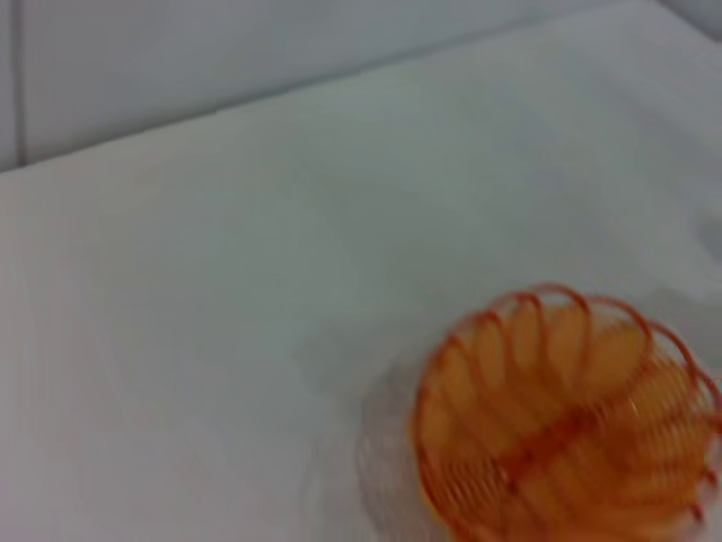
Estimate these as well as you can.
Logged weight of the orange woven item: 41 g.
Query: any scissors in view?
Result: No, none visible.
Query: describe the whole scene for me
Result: An orange woven basket with a looped rim sits at the lower right, partly cut off by the frame. The white surface around it is otherwise mostly empty, with a pale wall or panel behind. The image is somewhat blurry.
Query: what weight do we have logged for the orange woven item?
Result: 41 g
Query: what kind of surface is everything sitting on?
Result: a plain white, flat surface
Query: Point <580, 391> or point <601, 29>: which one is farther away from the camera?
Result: point <601, 29>
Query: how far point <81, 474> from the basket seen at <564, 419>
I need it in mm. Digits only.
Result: 230
